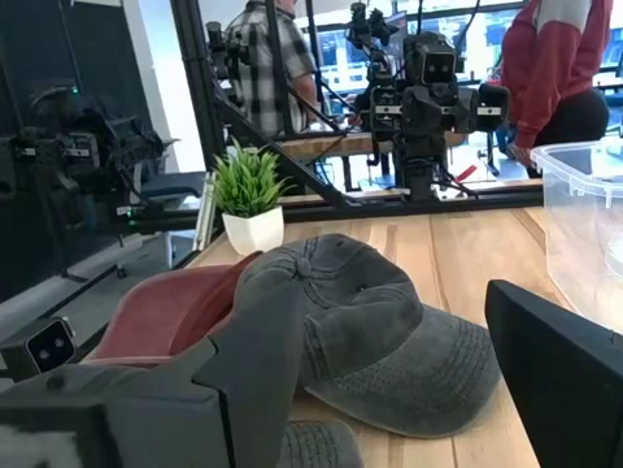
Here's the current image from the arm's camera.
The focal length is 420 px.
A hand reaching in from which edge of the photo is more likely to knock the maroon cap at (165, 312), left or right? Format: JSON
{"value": "left"}
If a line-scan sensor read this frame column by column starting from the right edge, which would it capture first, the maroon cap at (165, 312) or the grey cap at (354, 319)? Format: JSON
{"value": "the grey cap"}
